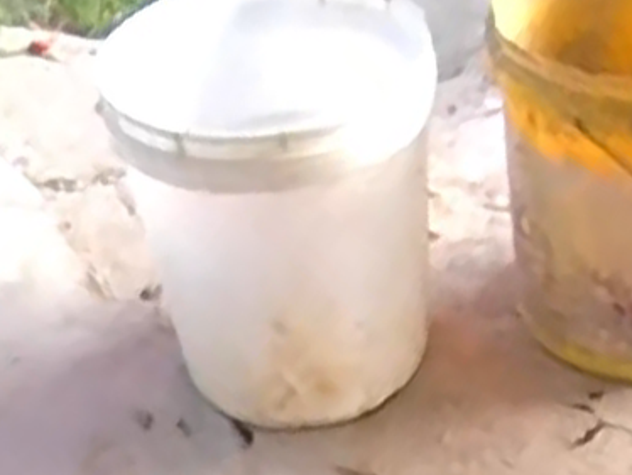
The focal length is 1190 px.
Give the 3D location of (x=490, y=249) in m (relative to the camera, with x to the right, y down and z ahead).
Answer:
(0.215, 0.015, 1.450)

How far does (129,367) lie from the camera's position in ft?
4.404

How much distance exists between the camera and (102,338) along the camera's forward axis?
1393 mm

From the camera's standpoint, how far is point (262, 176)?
103.4 centimetres

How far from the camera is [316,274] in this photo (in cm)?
109.8

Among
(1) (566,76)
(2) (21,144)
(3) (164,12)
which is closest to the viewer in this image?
(1) (566,76)

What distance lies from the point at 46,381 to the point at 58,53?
68.5 centimetres

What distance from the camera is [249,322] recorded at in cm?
114.5

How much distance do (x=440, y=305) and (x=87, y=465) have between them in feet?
1.317

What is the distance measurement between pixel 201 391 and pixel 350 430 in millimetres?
163

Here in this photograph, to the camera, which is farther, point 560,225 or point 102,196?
point 102,196

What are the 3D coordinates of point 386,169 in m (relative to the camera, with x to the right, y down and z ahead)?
(0.064, -0.062, 1.084)

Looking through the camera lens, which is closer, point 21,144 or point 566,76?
point 566,76

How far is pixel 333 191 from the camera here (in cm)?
105.1

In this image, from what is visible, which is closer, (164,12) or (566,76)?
(566,76)

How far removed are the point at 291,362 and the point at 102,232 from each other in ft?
1.545

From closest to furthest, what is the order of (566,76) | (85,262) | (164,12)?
1. (566,76)
2. (164,12)
3. (85,262)

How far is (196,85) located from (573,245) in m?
0.450

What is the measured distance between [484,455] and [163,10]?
22.73 inches

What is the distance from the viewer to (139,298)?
4.801ft

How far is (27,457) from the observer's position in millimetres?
1270

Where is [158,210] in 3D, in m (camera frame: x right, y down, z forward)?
(-0.144, -0.025, 1.098)

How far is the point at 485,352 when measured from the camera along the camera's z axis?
4.225ft
